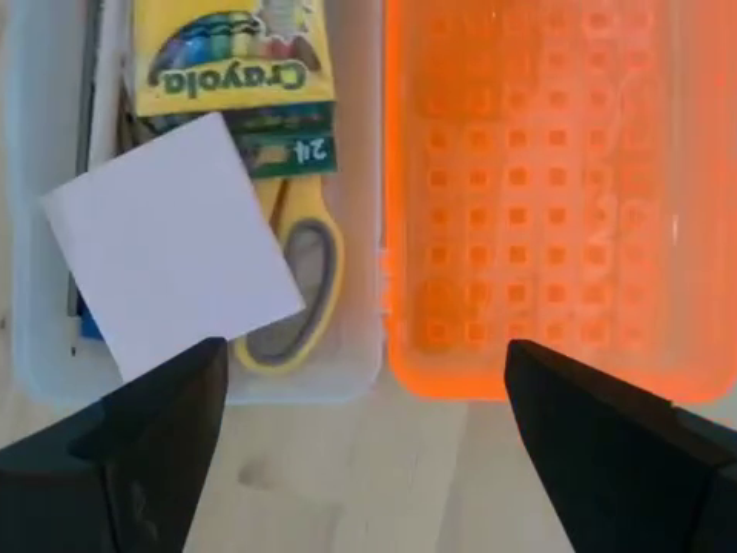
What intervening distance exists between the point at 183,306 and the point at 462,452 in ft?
0.465

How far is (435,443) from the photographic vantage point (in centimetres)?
23.1

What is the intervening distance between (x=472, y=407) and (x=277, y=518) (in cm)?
10.0

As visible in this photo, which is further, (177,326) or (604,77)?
(604,77)

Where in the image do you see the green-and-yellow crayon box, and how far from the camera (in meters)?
(238,69), 0.171 meters

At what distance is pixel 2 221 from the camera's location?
0.630 feet

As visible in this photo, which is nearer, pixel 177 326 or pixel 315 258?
pixel 177 326

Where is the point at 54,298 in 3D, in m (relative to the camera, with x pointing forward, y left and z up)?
(0.195, 0.130, -0.009)

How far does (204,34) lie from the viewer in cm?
17.0

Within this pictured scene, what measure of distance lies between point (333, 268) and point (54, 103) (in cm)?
13.6

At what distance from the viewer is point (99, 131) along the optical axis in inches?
7.58

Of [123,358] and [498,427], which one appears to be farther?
[498,427]

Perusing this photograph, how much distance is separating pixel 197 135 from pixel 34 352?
0.378ft

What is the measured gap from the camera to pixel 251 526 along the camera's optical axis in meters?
0.213

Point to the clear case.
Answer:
[31,307]

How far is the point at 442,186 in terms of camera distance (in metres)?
0.229

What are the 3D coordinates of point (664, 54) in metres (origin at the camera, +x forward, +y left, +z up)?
(0.252, -0.139, 0.105)

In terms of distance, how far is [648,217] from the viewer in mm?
249

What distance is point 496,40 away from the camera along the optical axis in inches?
9.18
